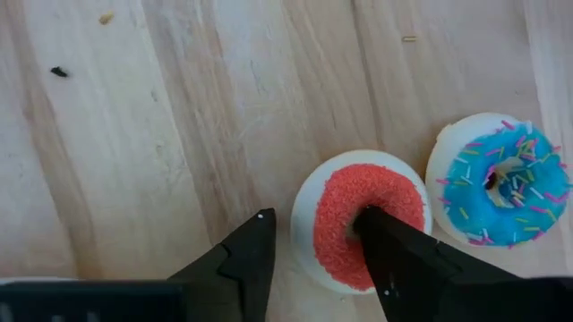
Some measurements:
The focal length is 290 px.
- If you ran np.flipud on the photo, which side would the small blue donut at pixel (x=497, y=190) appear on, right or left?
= right
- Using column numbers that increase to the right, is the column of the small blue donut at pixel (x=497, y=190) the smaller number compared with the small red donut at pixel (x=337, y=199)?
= no
